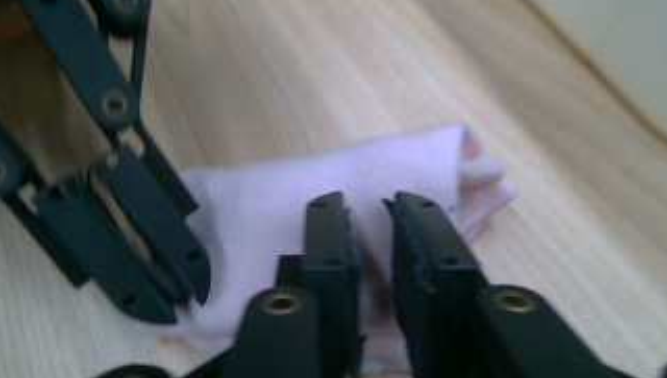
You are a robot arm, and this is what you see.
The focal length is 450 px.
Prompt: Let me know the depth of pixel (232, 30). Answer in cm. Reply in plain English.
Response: Along the camera's viewing axis, pixel (232, 30) is 18.3 centimeters out.

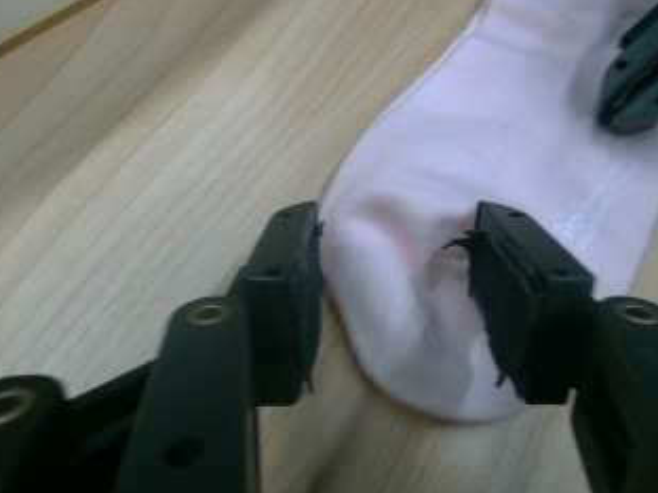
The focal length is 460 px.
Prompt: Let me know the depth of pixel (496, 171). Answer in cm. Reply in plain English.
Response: Along the camera's viewing axis, pixel (496, 171) is 11.9 centimeters out.

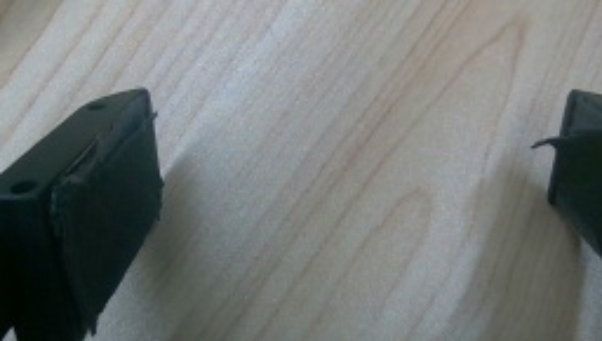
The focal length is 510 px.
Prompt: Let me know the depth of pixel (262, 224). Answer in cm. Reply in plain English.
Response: Along the camera's viewing axis, pixel (262, 224) is 10.0 centimeters out.

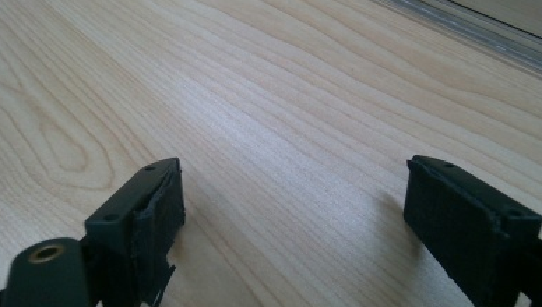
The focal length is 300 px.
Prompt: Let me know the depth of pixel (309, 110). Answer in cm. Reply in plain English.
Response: Along the camera's viewing axis, pixel (309, 110) is 12.5 centimeters out.

